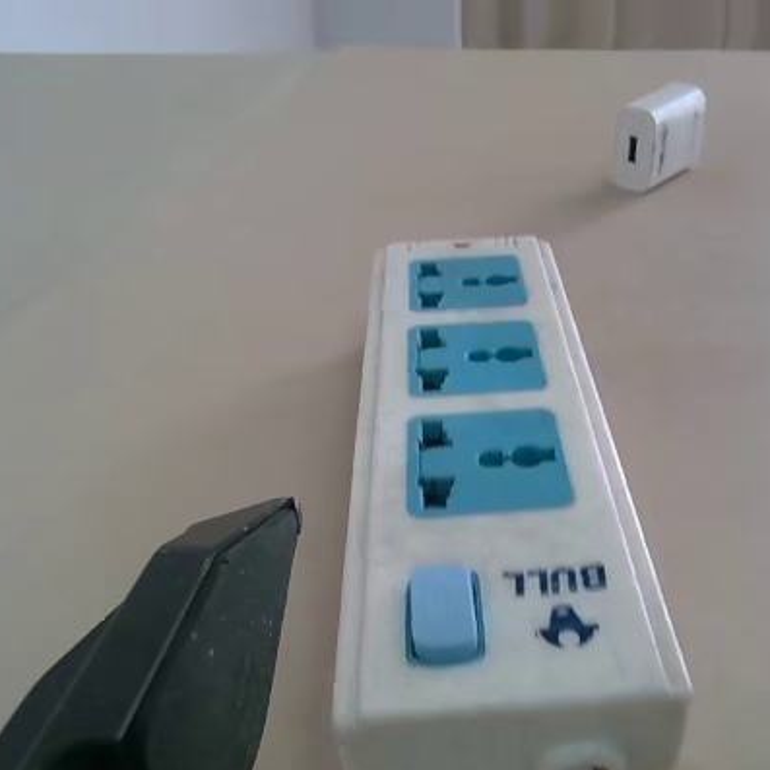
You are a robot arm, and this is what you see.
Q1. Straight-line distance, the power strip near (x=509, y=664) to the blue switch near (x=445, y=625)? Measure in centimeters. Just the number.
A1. 1.1

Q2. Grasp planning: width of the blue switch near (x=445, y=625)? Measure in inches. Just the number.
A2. 0.4

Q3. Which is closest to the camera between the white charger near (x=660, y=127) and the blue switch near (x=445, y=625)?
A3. blue switch

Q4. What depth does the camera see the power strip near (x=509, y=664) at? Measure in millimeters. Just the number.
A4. 113

